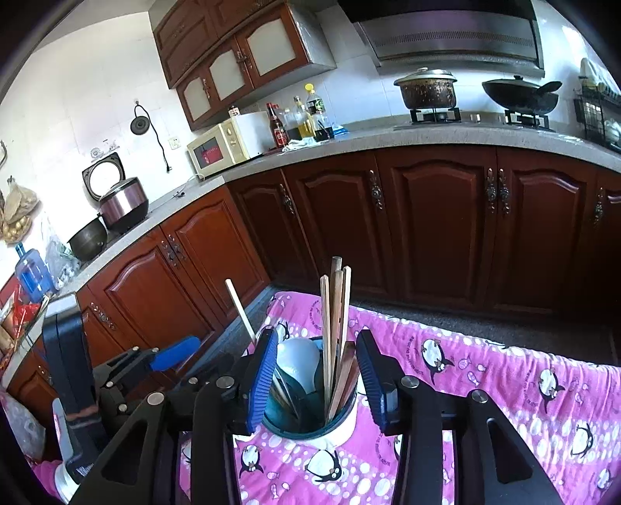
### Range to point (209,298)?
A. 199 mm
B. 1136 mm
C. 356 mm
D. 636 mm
B

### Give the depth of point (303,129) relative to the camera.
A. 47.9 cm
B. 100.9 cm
B

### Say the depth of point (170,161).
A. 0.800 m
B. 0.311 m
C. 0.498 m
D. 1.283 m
D

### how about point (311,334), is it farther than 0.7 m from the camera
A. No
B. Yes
A

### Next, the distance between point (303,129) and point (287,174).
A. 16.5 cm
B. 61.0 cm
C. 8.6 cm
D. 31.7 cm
D

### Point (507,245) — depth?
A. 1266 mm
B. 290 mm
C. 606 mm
C

